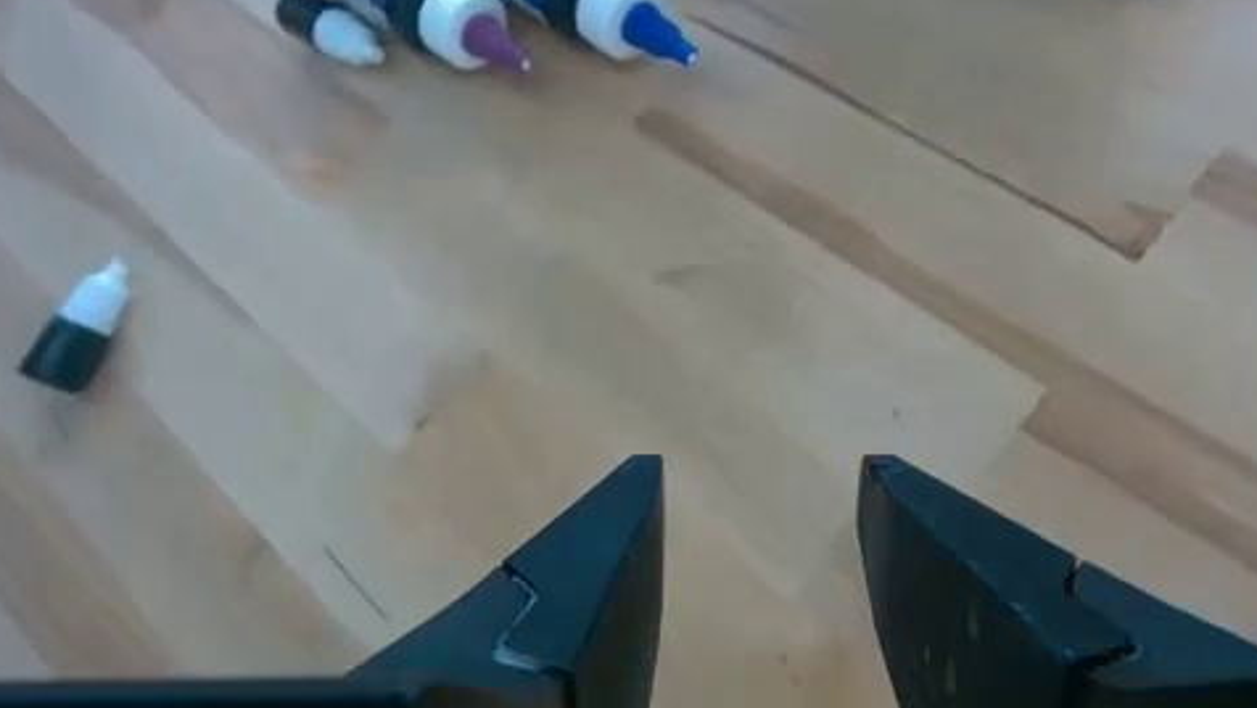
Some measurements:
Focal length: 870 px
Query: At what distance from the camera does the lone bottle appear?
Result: roughly 30.0 cm
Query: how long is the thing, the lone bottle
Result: roughly 4.9 cm
